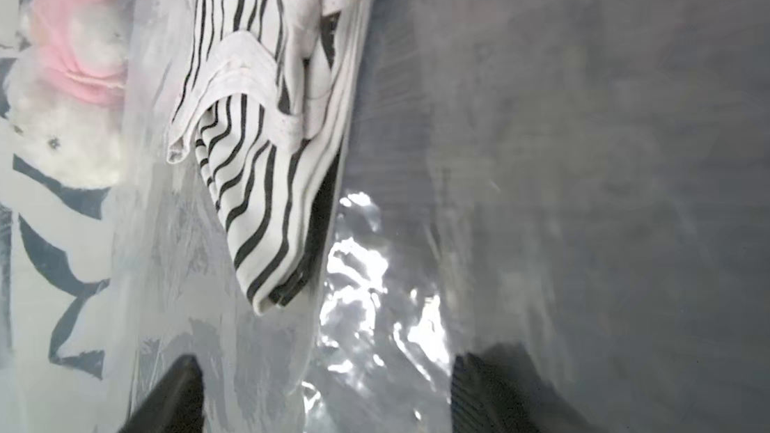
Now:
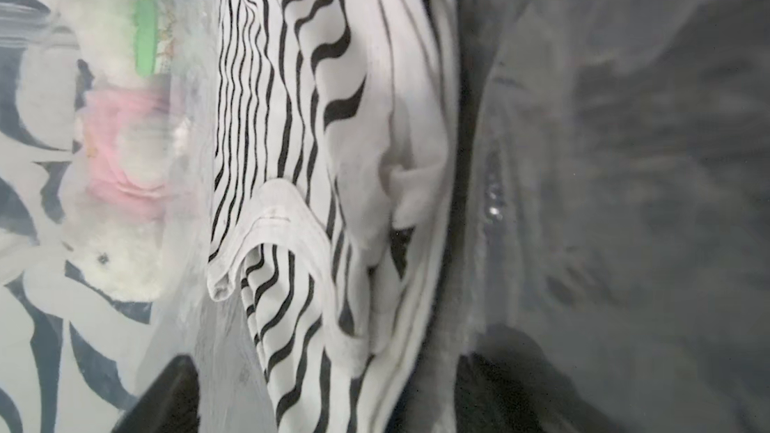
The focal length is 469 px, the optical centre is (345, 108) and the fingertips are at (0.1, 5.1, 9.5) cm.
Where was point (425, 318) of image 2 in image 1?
[349, 101]
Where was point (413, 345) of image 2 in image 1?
[340, 126]
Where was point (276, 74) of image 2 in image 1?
out of view
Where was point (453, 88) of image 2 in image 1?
out of view
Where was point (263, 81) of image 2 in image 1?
out of view
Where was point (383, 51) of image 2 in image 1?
out of view
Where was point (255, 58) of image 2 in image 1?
out of view
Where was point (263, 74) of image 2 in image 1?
out of view
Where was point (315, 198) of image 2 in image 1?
[266, 34]
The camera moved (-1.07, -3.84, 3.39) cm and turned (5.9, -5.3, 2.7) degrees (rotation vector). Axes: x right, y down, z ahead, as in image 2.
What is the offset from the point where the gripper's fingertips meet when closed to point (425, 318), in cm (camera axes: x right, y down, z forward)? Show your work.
Same point in image 1: (349, 101)
Lens distortion: small, but non-square pixels can throw off triangulation
Depth ≈ 10.8 cm
Right of the camera ≈ 1.8 cm
Down from the camera ≈ 4.5 cm
From the fingertips = (right, down, depth) - fingertips = (1.8, 4.5, 10.8) - (0.1, 5.1, 9.5) = (1.7, -0.6, 1.3) cm
Between the fingers? maybe
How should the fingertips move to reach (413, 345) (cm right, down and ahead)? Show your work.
Same point in image 1: (340, 126)
Lens distortion: small
Without the rotation = (340, 126) rotated by (-5.9, 5.3, -2.7) degrees = (386, 174)
Parallax in y = 174 - 345 = -171 px
Pixels from centre = 174 - 108 = 66 px
Depth = (focal length * move down - pixels from centre * move ahead) / parallax = (469 * (-3.84) - 66 * 3.39) / (-171) = (-1800.96 - 223.74) / (-171) = -2024.7 / (-171) = 11.8 cm
Right of the camera ≈ 1.7 cm
Down from the camera ≈ 5.6 cm
From the fingertips = (right, down, depth) - fingertips = (1.7, 5.6, 11.8) - (0.1, 5.1, 9.5) = (1.6, 0.5, 2.3) cm
Between the fingers? no
